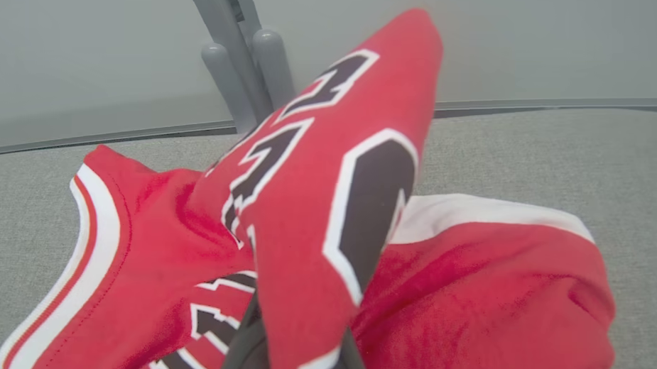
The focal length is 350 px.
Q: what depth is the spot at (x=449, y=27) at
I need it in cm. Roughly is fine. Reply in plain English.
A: From the lens, the spot at (x=449, y=27) is about 48 cm away.
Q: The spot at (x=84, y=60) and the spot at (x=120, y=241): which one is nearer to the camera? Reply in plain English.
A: Of the spot at (x=84, y=60) and the spot at (x=120, y=241), the one in front from the camera's view is the spot at (x=120, y=241).
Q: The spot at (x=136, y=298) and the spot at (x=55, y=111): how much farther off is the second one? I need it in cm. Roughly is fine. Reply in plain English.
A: Depth-wise, the spot at (x=55, y=111) exceeds the spot at (x=136, y=298) by 42 cm.
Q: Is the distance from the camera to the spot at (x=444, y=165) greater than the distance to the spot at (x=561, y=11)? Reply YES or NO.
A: NO.
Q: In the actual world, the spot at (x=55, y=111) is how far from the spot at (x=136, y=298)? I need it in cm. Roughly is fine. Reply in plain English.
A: The spot at (x=136, y=298) lies at a distance from the spot at (x=55, y=111) of about 60 cm.
